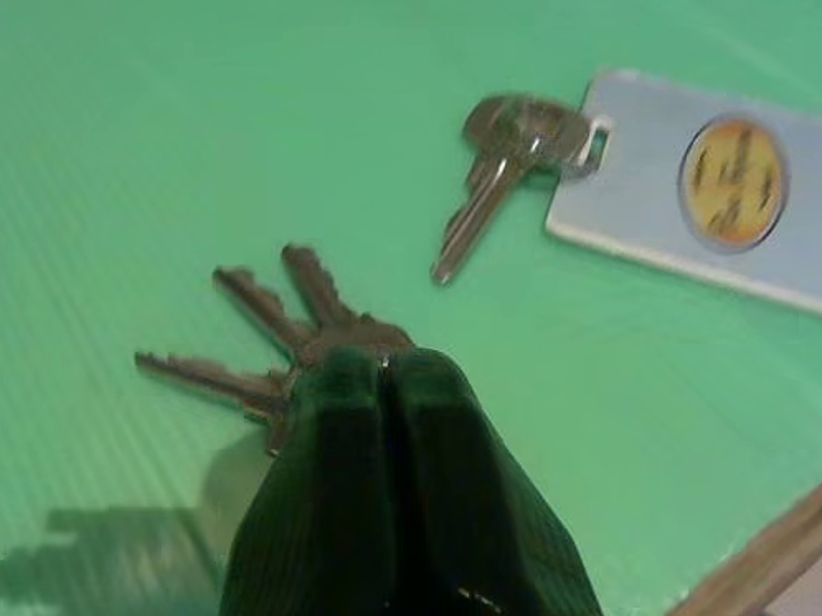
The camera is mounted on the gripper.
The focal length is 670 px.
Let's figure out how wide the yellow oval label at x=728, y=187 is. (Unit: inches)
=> 0.9 in, roughly.
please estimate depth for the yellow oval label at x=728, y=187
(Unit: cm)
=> The depth is 14.9 cm.
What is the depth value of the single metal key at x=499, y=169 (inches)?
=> Looks like 6.1 in.
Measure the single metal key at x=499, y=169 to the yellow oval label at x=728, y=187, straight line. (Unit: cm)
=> It comes to 5.1 cm.
